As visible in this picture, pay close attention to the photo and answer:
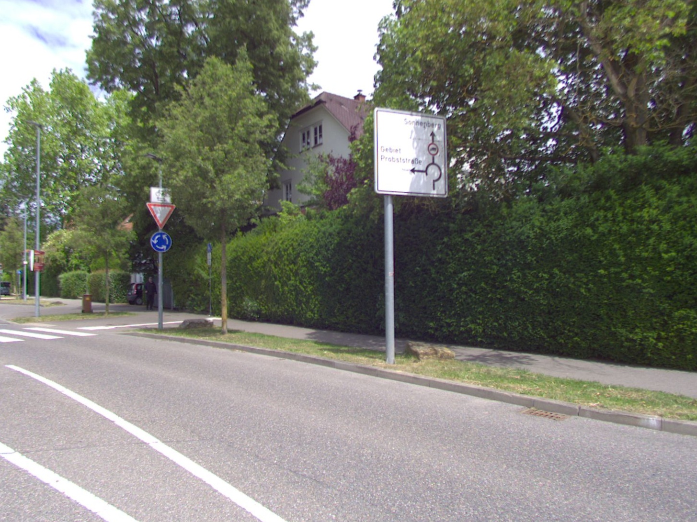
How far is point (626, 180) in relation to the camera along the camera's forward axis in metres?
9.76

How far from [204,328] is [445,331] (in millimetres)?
8071

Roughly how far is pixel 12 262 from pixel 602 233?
44.3 meters

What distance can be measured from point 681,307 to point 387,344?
586 centimetres

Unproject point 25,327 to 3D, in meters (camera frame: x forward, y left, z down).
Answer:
(16.21, 11.58, 2.30)

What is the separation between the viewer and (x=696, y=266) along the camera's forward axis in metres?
8.48

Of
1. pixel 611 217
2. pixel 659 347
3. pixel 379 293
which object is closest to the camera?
pixel 659 347

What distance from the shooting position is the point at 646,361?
903cm

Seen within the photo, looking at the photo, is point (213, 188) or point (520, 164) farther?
point (520, 164)

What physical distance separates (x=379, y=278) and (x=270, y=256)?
18.2ft

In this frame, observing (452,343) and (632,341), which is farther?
(452,343)

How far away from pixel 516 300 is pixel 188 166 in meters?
8.18

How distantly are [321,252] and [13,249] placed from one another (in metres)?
35.3

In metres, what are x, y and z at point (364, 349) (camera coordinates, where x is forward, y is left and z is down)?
(10.92, -0.34, 1.97)

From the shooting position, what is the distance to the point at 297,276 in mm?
16224

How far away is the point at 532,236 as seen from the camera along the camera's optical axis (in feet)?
34.3

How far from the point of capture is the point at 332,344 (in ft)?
38.8

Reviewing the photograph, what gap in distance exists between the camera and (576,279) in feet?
32.1

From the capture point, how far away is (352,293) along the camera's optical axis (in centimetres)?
1436

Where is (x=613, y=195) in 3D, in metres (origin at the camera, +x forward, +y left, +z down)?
(9.77, -5.11, -1.22)

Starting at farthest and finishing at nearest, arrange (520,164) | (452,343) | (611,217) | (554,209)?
1. (520,164)
2. (452,343)
3. (554,209)
4. (611,217)

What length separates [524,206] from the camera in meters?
11.1

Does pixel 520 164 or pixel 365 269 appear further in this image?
pixel 520 164
